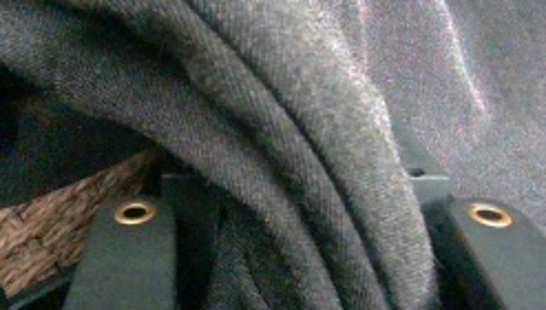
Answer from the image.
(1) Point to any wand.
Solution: no wand in view
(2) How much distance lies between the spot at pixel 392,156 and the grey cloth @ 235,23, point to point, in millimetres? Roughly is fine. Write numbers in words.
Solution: twenty-eight millimetres
